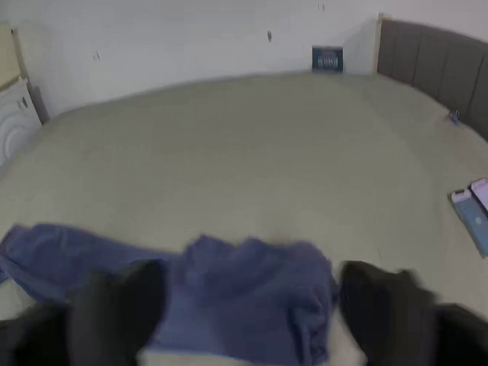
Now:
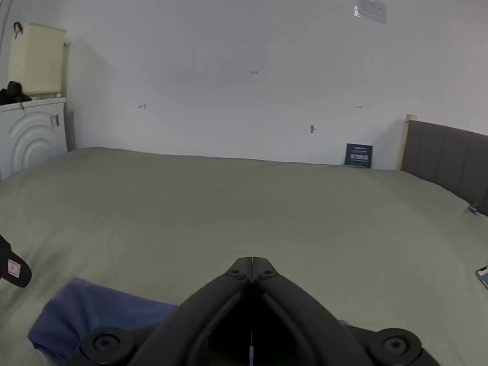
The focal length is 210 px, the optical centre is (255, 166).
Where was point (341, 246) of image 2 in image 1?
[271, 155]
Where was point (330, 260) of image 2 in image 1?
[253, 170]
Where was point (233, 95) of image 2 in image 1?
[179, 19]
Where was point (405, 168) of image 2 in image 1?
[381, 70]
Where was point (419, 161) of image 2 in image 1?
[395, 63]
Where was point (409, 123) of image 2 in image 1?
[382, 22]
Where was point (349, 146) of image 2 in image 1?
[315, 50]
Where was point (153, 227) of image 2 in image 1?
[97, 167]
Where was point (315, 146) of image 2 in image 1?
[276, 54]
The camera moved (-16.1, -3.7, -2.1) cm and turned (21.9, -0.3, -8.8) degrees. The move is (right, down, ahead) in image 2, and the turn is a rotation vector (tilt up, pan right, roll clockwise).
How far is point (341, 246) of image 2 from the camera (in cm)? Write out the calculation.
Match in image 1: (271, 155)
Lens distortion: too large to triangulate
Estimated depth ~ 40.8 cm
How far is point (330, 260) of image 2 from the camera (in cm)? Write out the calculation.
Match in image 1: (253, 170)
Lens distortion: too large to triangulate
Estimated depth ~ 36.8 cm
